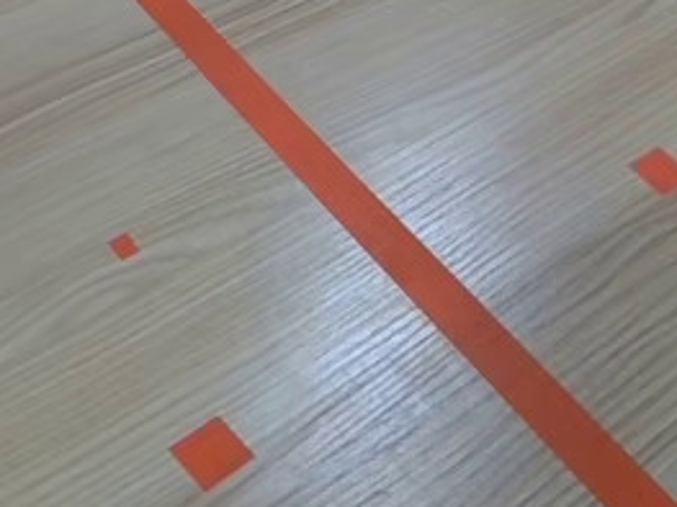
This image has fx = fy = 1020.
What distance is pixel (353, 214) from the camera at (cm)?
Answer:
about 39.5 cm
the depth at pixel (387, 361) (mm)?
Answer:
about 359 mm
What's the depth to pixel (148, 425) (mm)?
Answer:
about 341 mm
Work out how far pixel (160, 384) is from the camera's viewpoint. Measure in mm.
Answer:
about 350 mm
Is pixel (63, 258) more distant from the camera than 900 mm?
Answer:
no
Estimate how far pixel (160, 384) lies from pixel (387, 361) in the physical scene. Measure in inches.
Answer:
about 3.1 in
